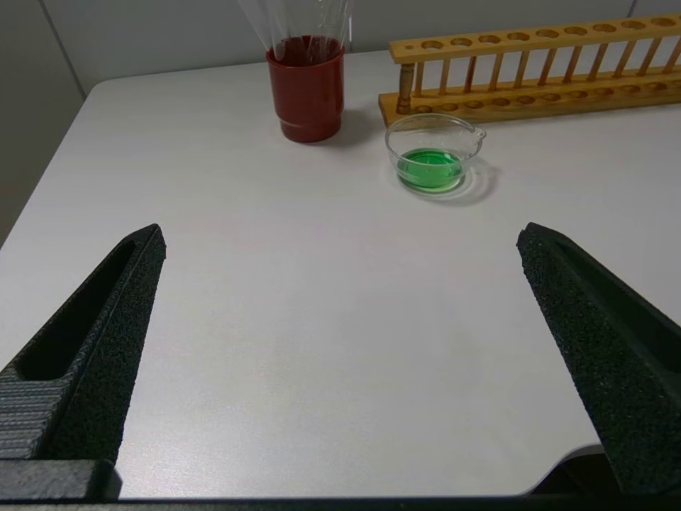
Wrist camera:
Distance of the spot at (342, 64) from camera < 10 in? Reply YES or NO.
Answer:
NO
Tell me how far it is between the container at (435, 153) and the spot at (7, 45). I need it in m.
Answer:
I'd say 0.61 m.
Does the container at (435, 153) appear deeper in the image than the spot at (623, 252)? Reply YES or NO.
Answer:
YES
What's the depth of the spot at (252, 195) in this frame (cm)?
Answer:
Close to 44 cm.
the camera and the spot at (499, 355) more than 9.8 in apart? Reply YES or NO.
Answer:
YES
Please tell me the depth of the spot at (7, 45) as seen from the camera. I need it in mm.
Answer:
605 mm from the camera.
